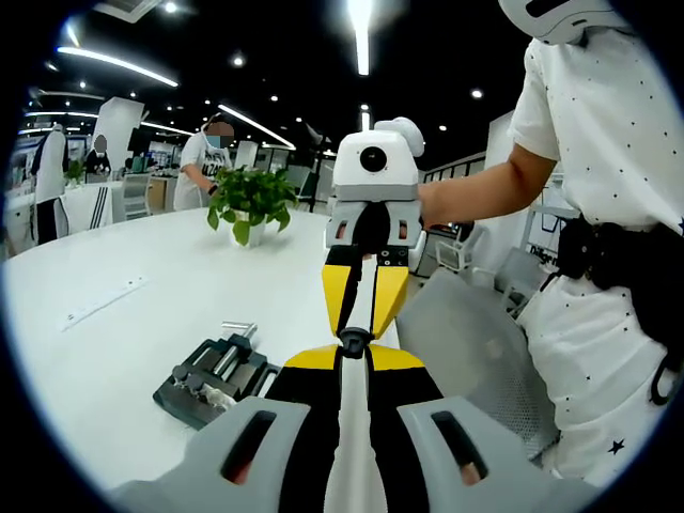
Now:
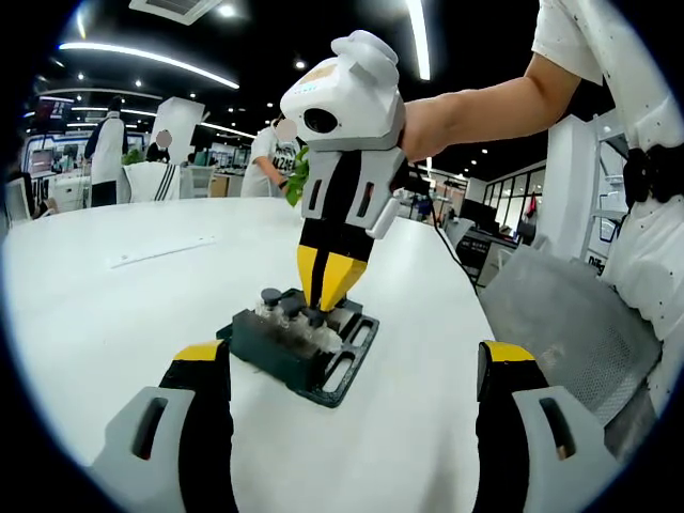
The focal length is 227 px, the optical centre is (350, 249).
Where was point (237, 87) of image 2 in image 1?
[177, 85]
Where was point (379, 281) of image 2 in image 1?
[293, 314]
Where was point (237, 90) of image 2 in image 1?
[176, 88]
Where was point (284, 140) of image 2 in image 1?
[216, 145]
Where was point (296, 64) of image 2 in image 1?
[234, 61]
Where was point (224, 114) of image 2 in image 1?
[163, 113]
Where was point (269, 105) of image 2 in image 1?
[207, 102]
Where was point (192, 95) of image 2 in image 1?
[133, 94]
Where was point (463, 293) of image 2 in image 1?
hidden
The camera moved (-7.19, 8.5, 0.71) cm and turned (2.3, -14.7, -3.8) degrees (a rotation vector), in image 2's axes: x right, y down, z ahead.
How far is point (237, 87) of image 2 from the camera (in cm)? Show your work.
In image 1: (177, 85)
Lens distortion: too large to triangulate
Depth by eye ≈ 346.2 cm
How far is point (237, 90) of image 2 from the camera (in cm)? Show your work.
In image 1: (176, 88)
Lens distortion: too large to triangulate
Depth by eye ≈ 367.0 cm
